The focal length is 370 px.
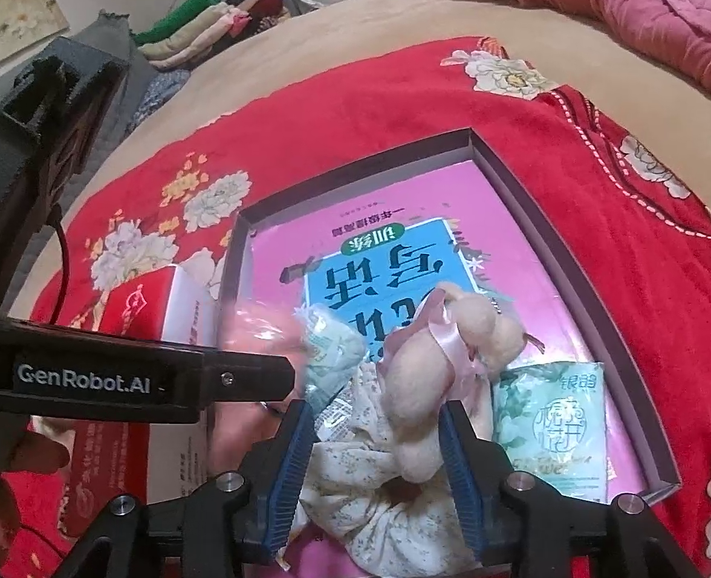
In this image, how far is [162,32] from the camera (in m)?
1.38

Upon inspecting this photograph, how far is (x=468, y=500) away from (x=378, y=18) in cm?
113.7

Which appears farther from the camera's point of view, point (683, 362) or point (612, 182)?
point (612, 182)

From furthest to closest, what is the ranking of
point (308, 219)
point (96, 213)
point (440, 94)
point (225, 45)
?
point (225, 45), point (96, 213), point (440, 94), point (308, 219)

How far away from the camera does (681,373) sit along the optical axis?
0.458 feet

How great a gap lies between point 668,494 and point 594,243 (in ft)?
0.54

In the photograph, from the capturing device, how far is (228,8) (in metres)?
1.43

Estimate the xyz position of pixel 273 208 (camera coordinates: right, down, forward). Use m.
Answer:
(-0.076, -0.075, 0.334)

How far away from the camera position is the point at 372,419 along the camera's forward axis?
140 millimetres

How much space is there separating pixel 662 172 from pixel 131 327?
0.40 metres

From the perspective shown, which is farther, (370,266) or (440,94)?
(440,94)

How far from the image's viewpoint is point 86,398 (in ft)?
0.22

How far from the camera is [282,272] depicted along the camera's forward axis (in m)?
0.30

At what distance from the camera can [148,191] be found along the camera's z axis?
0.56m

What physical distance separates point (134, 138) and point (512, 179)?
3.932 feet

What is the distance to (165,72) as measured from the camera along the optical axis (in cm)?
137.4

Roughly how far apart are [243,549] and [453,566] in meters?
0.11

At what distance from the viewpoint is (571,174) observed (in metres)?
0.26

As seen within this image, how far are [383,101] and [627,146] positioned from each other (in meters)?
0.29

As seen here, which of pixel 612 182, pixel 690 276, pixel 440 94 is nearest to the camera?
pixel 690 276

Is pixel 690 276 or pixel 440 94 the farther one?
pixel 440 94

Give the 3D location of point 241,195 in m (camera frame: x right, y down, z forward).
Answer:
(-0.136, -0.112, 0.421)

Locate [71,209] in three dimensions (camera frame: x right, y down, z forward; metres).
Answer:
(-0.833, -0.245, 0.840)
